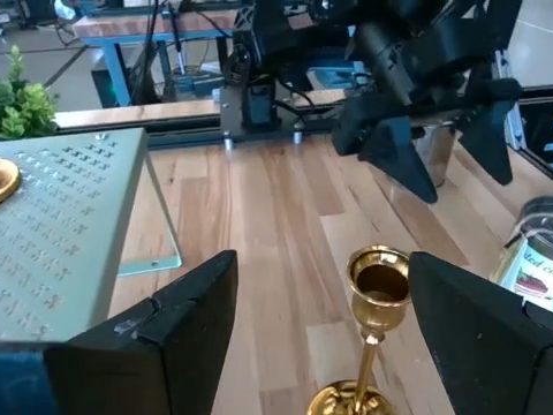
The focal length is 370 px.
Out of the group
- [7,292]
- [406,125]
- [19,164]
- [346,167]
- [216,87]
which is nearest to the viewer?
[7,292]

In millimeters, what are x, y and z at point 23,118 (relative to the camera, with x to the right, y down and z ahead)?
(-303, -107, 457)

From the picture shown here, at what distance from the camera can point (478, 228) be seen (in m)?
0.41

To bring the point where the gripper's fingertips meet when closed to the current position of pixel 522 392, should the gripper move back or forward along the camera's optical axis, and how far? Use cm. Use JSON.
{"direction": "back", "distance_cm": 4.9}

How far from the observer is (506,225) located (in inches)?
16.20

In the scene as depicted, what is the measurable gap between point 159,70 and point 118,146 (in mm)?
2543

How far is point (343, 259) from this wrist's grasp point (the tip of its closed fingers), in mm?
283

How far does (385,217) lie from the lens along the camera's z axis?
435 mm

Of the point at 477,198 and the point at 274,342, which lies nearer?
the point at 274,342

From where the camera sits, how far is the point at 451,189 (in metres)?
0.47

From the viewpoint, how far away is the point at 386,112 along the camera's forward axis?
0.31m

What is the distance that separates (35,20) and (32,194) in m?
5.72

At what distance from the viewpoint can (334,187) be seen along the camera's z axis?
1.600 ft

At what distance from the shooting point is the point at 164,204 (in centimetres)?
34.6

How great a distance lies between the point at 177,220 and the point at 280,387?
0.785ft

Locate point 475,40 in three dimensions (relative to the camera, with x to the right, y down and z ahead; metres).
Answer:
(0.159, -0.133, 0.290)

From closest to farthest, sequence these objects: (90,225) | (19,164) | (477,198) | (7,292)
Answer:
(7,292) → (90,225) → (19,164) → (477,198)

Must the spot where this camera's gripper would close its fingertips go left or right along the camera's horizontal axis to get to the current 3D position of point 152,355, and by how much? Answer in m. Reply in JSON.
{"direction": "left", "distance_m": 0.033}

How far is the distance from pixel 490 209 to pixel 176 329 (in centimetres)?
46.1

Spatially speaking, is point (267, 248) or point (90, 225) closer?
point (90, 225)

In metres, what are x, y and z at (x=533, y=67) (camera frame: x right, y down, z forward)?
(2.041, -1.110, 2.858)

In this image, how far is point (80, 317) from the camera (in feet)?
0.52

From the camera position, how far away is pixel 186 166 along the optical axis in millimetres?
549

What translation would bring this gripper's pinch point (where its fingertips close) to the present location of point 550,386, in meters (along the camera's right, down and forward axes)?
(0.027, 0.007, -0.055)

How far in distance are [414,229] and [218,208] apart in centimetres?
23.4

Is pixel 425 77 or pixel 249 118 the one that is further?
pixel 249 118

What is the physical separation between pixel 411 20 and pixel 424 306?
1.063ft
